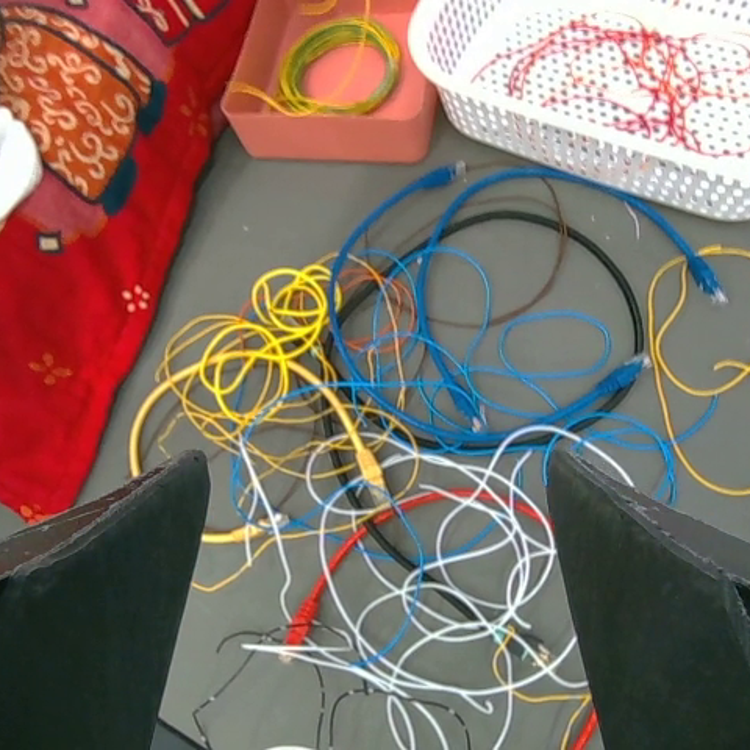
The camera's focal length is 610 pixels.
Hit the red cloth at (19, 332) sideways toward the nearest side edge of the frame. Which way is that, left or right?
Options: right | left

left

Which side edge of the frame is the red cloth at (19, 332) farthest from: left or right?
Options: left | right

right

